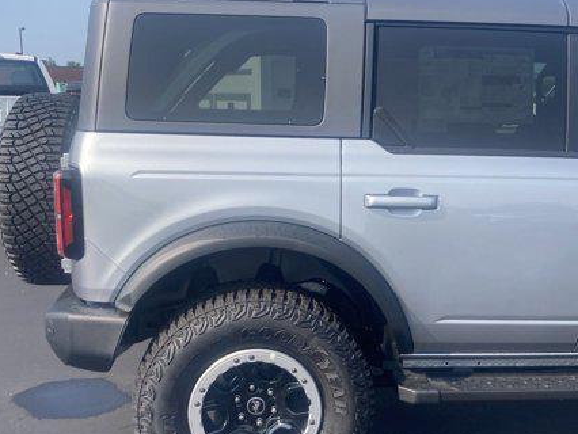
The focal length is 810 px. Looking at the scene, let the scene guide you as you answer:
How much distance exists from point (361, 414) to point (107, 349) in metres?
1.08

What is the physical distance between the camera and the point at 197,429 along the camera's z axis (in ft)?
10.8

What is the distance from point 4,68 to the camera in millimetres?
11839

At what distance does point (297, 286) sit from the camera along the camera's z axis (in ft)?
11.7

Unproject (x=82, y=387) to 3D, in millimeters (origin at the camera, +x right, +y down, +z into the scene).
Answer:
(-1235, 1017, 4847)

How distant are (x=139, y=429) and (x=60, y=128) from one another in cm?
153

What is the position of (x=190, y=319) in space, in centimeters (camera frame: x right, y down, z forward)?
(-40, 42, 330)

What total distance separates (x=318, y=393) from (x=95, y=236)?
43.6 inches

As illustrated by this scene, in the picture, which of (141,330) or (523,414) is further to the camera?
(523,414)

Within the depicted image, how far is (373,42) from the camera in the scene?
3391 millimetres

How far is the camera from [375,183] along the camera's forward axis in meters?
3.26

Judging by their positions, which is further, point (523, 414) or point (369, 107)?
point (523, 414)

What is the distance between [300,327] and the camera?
323 centimetres

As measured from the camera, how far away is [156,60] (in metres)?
3.37

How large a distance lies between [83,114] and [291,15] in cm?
95

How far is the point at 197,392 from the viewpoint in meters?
3.29

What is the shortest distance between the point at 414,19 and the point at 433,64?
0.20 meters

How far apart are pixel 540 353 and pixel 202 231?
1.54m

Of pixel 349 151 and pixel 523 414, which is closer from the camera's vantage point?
pixel 349 151

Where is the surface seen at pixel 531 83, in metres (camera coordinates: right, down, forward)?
(1.03, -0.57, 3.44)

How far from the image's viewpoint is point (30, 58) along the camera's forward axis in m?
12.2
